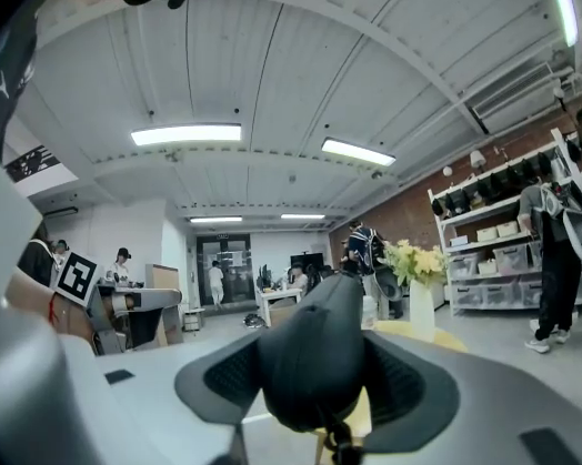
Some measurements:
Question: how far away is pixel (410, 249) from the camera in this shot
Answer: Close to 42.7 cm.

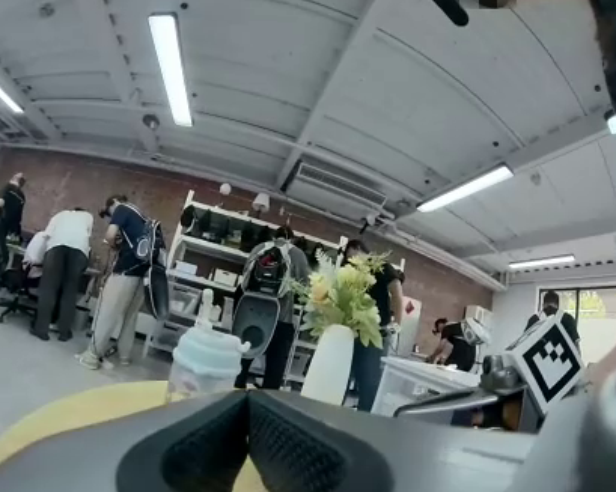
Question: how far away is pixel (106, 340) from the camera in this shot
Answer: Close to 130.4 cm.

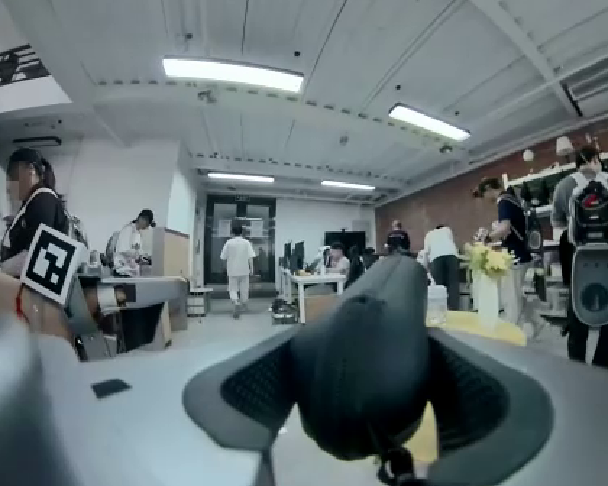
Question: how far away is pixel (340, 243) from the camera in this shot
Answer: Close to 376.3 cm.

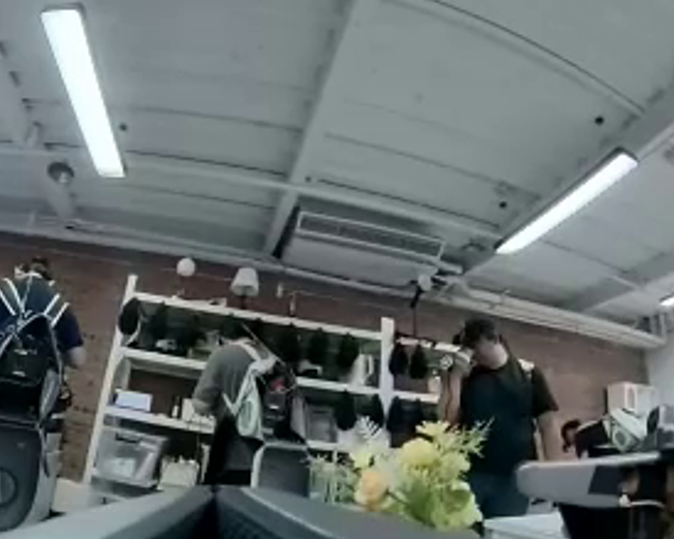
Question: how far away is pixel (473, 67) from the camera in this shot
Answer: Close to 212.3 cm.

